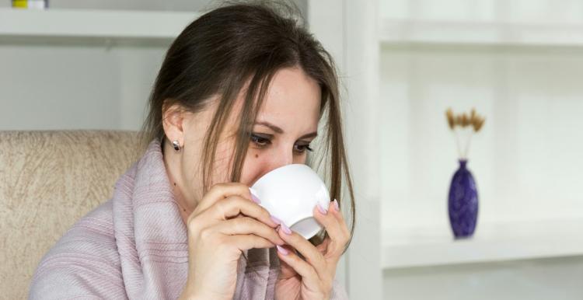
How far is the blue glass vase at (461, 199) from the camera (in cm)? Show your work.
Endpoints: (463, 159), (463, 238)
Real span ≈ 18.3 cm
Span in pixels = 238 - 159 = 79 px
Focal length ≈ 1540 px
Distance = focal length * real span / span in pixels = 1540 * 18.3 / 79 = 356.7 cm
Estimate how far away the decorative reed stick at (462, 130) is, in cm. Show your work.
Endpoints: (465, 112), (465, 159)
Real span ≈ 11.2 cm
Span in pixels = 159 - 112 = 47 px
Distance = focal length * real span / span in pixels = 1540 * 11.2 / 47 = 367.0 cm
